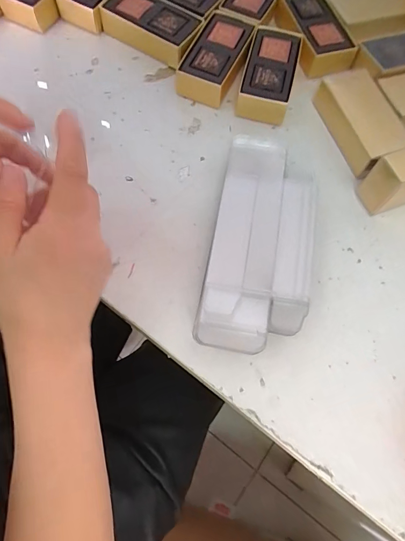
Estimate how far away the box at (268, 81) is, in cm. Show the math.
Edges: (281, 29), (258, 121)
True size ~ 10.8 cm
Size in the image = sqrt((281 - 258)**2 + (121 - 29)**2) = 95 px
Focal length ~ 360 px
Depth = focal length * true size / size in the image = 360 * 10.8 / 95 = 40.9 cm
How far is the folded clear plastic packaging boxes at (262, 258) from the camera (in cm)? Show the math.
Edges: (282, 146), (240, 353)
True size ~ 19.3 cm
Size in the image = sqrt((282 - 240)**2 + (353 - 146)**2) = 211 px
Depth = focal length * true size / size in the image = 360 * 19.3 / 211 = 32.9 cm
